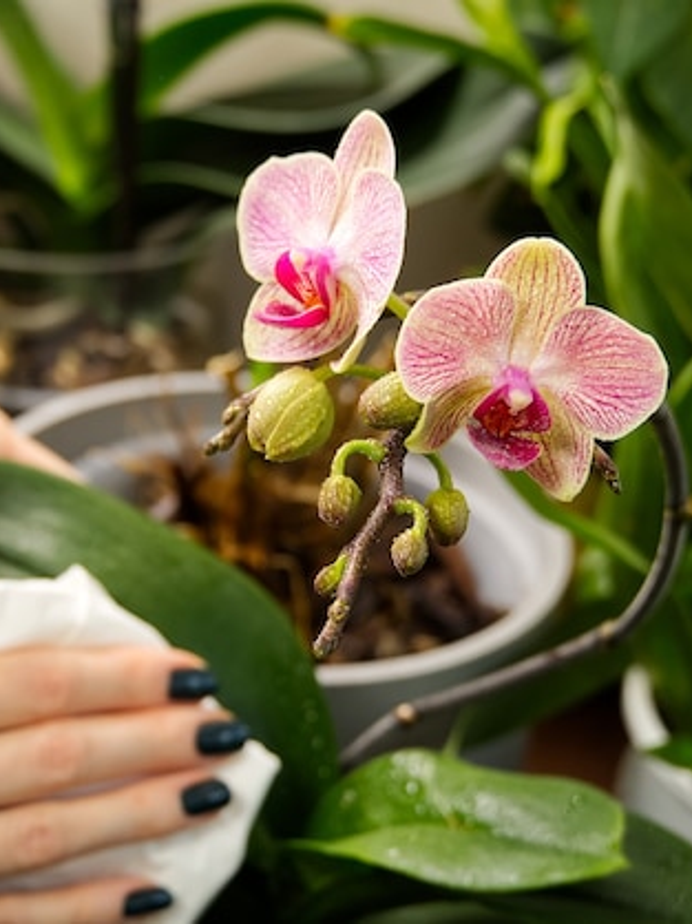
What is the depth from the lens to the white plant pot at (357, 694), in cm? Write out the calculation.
Opposite edges: (116, 380), (515, 765)
Physical span across the line of sight ≈ 25.7 cm
Span in the image = √((515 - 116)² + (765 - 380)²) = 554 px
Focal length ≈ 1560 px
Distance = focal length · physical span / span in the image = 1560 · 25.7 / 554 = 72.4 cm
